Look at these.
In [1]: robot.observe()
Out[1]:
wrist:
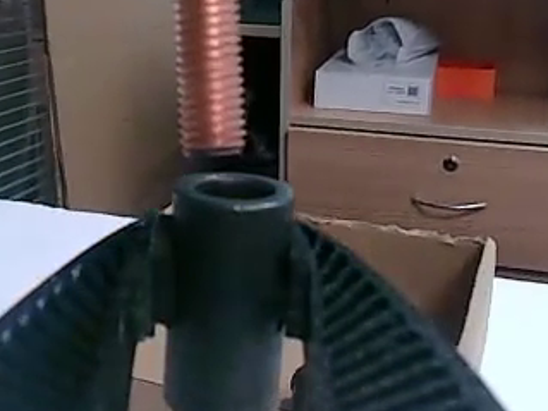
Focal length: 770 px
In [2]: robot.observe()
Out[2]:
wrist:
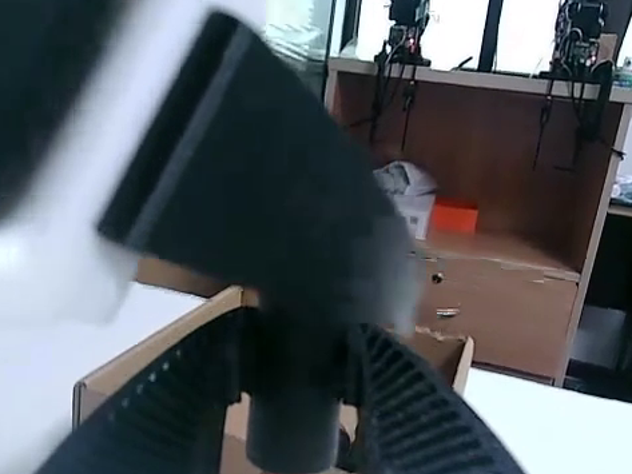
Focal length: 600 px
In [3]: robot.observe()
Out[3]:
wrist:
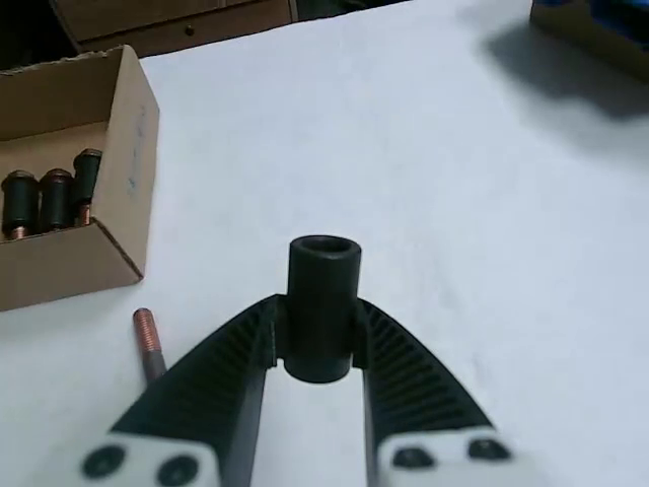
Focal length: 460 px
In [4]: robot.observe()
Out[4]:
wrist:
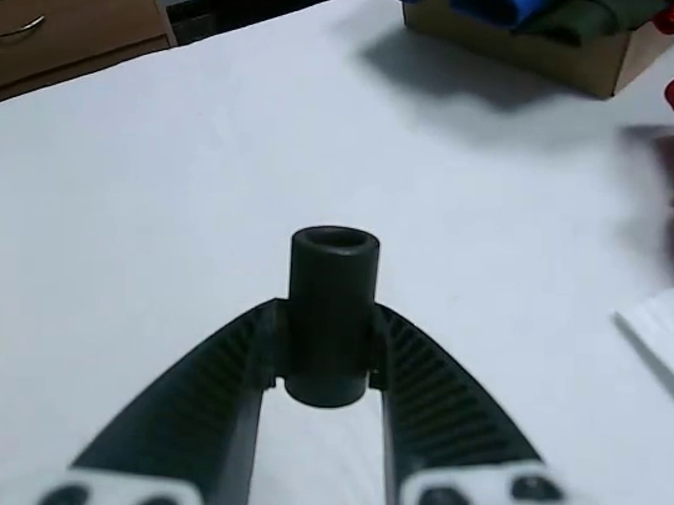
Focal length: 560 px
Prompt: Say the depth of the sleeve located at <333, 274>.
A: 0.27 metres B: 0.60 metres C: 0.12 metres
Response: C

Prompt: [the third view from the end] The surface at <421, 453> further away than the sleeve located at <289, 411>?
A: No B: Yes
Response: A

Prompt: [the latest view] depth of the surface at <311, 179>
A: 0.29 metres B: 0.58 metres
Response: A

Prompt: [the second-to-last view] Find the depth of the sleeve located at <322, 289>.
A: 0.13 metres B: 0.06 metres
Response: A

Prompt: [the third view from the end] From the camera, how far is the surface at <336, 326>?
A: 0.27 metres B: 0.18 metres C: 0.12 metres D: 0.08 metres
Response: C

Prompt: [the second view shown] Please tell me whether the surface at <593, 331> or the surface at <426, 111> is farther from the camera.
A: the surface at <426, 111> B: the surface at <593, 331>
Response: B

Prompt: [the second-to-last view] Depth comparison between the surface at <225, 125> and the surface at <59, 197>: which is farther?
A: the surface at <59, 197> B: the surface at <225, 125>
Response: B

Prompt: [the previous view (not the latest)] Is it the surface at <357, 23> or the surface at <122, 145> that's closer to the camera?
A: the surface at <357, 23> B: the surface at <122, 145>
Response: B

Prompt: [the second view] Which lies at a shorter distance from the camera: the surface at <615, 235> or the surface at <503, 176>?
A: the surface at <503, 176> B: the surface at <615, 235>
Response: A

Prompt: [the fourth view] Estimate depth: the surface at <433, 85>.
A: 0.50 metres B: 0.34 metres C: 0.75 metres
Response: B

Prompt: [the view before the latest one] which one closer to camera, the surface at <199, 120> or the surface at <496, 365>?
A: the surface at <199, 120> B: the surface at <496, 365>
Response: B

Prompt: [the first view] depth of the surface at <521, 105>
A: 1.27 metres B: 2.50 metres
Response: A

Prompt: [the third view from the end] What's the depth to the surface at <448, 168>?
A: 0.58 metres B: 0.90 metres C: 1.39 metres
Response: C

